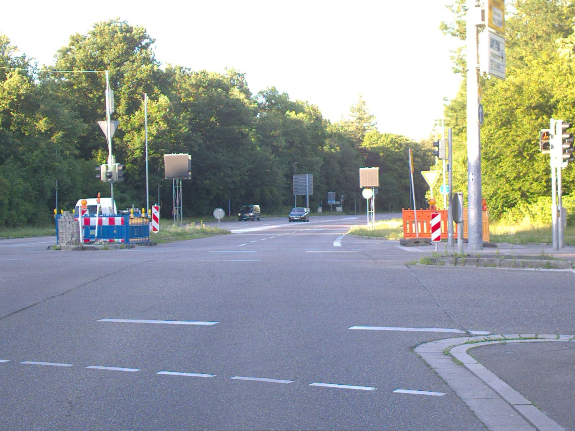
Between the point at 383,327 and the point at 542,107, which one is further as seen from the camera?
the point at 542,107

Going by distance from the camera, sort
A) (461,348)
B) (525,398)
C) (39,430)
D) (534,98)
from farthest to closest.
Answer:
(534,98), (461,348), (525,398), (39,430)

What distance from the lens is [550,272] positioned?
70.6 feet

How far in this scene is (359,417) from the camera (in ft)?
27.5

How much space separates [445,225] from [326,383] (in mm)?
23925

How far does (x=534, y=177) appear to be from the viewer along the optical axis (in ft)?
196

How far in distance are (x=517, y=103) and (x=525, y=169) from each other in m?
4.11

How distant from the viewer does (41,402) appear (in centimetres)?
901

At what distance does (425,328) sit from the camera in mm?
13316

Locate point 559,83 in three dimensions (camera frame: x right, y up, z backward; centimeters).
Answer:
(1380, 668, -6251)

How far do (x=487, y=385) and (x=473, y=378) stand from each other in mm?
318

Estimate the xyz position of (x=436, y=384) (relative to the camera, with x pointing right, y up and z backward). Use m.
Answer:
(1.16, -1.31, -9.58)

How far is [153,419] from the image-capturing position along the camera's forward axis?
26.9 ft

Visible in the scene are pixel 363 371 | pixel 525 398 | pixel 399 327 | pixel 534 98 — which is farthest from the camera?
pixel 534 98

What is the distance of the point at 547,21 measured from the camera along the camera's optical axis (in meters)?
77.7

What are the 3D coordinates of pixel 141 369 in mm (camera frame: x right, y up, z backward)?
(-1248, -1303, -10523)

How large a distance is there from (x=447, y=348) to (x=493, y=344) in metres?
0.58

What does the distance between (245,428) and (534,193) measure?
178 ft

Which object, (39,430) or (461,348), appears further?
(461,348)

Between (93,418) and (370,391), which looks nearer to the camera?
(93,418)

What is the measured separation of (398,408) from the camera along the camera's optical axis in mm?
8564

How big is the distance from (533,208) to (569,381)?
5050 cm

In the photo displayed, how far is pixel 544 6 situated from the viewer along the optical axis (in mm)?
76100
